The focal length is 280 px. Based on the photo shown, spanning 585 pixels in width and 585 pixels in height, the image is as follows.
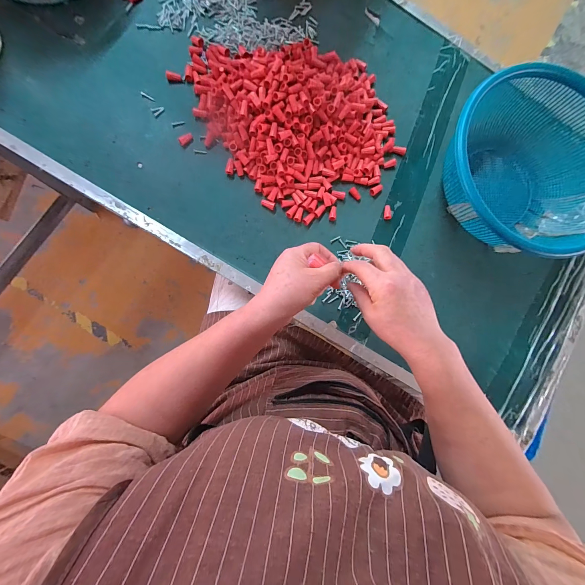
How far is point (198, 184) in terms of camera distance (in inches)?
18.10

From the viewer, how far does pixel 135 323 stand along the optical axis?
114.4cm

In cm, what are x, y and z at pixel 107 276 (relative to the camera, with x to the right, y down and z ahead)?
(-76.0, -6.5, 116.7)

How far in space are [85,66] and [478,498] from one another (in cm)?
78.1

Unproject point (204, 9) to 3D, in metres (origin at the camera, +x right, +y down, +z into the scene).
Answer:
(-0.146, -0.468, 0.469)

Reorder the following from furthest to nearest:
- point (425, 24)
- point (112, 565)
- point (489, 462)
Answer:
point (425, 24), point (489, 462), point (112, 565)

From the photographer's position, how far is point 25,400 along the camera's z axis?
1.04m

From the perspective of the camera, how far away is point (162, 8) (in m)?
0.47

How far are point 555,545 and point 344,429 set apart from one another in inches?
7.30

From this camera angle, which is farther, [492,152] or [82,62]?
[492,152]

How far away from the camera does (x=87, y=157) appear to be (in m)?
0.44

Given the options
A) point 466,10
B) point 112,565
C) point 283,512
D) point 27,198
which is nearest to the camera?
point 112,565

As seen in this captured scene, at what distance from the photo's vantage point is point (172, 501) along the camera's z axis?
169 mm

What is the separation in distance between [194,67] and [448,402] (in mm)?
599

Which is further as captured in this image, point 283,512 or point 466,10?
point 466,10

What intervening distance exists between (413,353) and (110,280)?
122.9cm

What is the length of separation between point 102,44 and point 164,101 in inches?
5.10

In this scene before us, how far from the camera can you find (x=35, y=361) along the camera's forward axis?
42.05 inches

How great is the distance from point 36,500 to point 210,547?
0.12 metres

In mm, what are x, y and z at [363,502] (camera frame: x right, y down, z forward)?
(47, 139, 187)

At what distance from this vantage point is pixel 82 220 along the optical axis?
3.719 ft

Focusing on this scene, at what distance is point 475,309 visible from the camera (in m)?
0.50

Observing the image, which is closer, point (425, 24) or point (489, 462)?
point (489, 462)
